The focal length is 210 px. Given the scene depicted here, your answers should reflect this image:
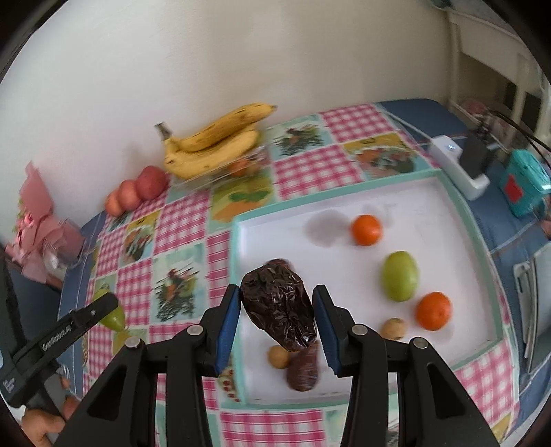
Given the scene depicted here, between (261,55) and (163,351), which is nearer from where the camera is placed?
(163,351)

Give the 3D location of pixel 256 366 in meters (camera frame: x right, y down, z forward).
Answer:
(-0.020, 0.143, 0.200)

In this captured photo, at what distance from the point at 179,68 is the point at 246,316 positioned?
0.448m

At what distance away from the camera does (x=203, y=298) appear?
26.7 centimetres

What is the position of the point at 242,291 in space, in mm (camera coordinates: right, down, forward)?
(-17, 31, 114)

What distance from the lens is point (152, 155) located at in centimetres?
43.1

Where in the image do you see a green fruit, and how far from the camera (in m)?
(400,276), 0.167 m

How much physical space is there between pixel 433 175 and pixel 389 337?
209 millimetres

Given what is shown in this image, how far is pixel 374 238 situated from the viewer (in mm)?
206

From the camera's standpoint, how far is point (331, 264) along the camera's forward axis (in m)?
0.229

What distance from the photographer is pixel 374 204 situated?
24.5 centimetres

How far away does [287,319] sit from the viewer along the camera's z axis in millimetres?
106

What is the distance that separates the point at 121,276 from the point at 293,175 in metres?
0.386

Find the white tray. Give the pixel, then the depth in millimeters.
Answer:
(293, 234), 262 millimeters

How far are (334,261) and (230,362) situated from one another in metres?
0.171

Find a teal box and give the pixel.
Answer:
(523,182)

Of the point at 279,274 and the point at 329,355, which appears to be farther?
the point at 279,274

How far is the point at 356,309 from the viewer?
198 mm

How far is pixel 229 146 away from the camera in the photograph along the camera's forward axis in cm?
30.8

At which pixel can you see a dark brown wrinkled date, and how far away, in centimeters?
[279,309], 10.5 centimeters

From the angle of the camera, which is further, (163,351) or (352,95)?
(352,95)
